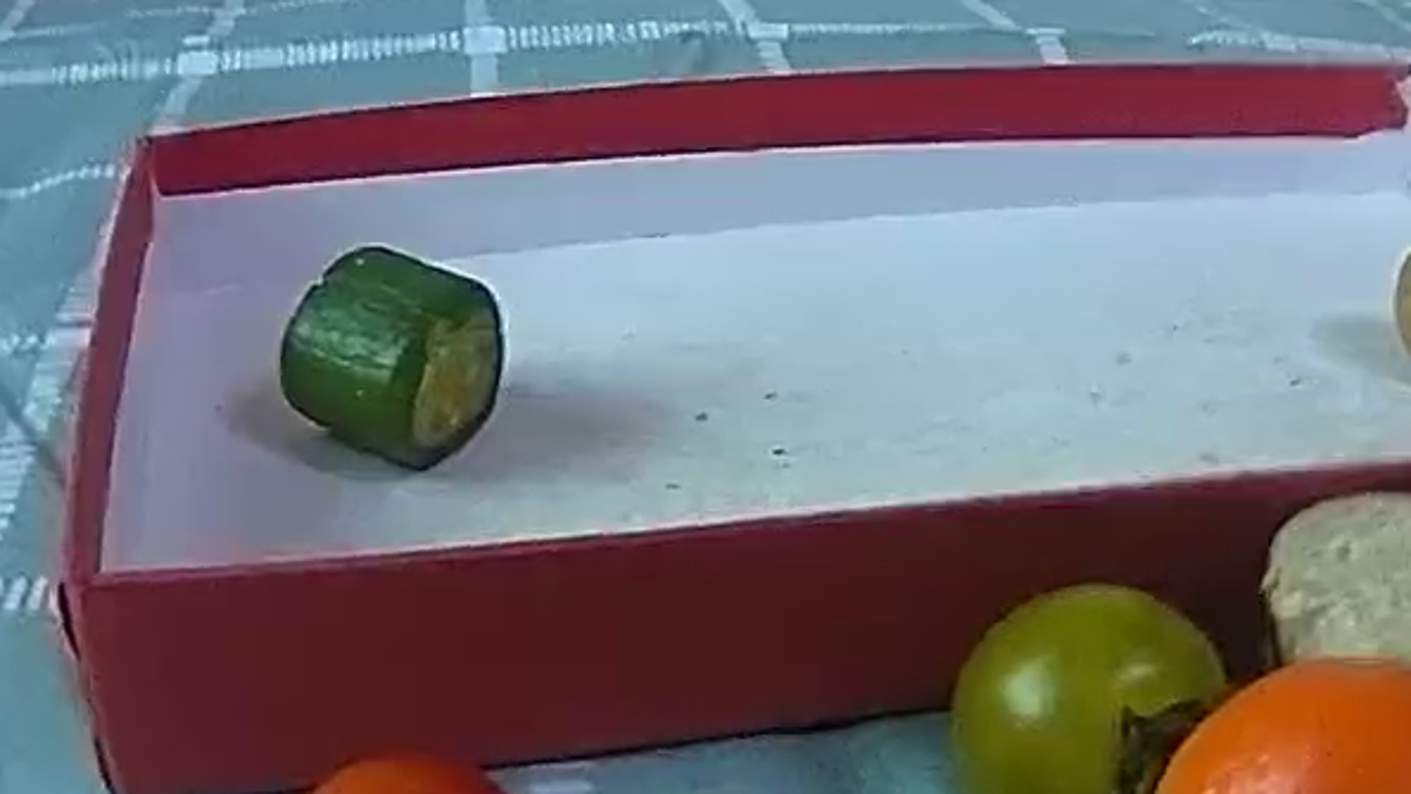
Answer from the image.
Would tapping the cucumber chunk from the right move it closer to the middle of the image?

no

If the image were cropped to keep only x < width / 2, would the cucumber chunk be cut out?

no

